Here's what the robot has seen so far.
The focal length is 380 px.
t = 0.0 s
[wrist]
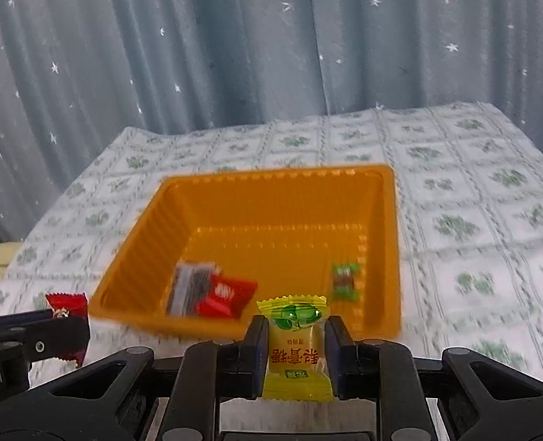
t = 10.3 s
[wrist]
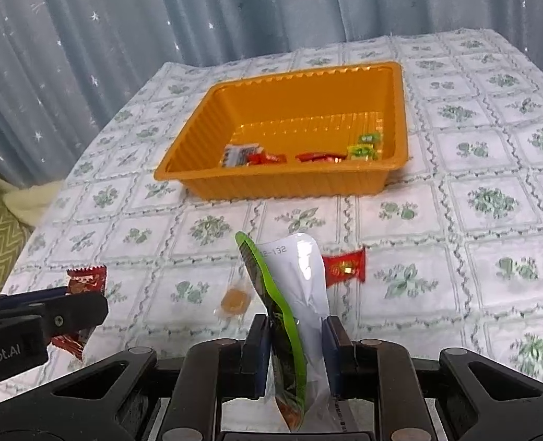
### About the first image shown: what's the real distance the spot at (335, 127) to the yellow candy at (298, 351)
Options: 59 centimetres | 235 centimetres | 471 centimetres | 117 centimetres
59 centimetres

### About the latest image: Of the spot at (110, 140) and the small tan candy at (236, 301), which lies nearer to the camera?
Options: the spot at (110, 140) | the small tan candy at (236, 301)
the small tan candy at (236, 301)

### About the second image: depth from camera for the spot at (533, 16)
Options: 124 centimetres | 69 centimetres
69 centimetres

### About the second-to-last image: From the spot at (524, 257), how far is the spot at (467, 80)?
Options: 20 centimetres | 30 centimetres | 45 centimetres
45 centimetres

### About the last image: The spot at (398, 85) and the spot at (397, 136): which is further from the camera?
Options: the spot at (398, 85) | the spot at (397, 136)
the spot at (398, 85)

